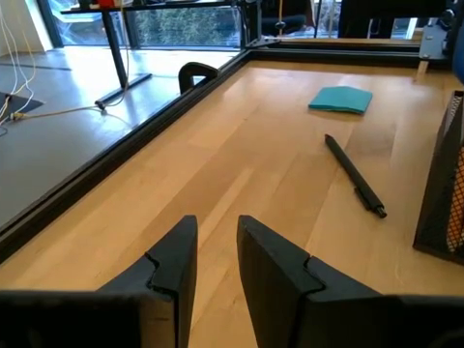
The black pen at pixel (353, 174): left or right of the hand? right
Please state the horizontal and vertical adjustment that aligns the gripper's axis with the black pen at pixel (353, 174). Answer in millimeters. 159 right; 52 down
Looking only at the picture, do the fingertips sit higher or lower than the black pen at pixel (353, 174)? lower
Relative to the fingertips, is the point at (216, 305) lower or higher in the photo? lower
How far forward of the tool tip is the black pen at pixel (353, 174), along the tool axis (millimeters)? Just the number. 208
